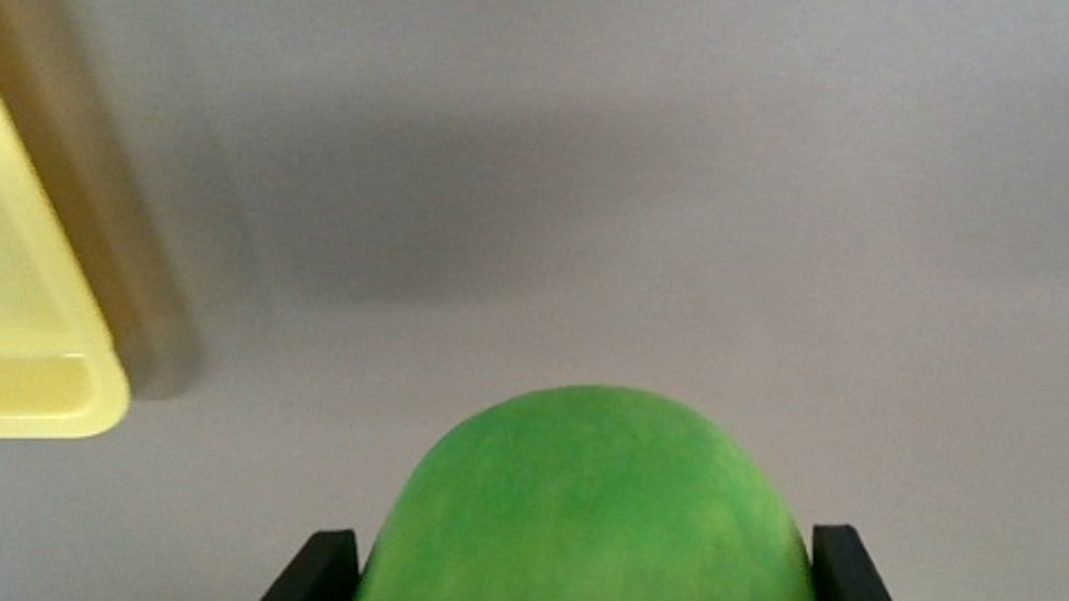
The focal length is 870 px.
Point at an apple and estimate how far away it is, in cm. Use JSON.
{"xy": [584, 595], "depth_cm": 11.1}
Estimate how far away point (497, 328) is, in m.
0.38
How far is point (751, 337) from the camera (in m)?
0.38
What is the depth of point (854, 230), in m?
0.34
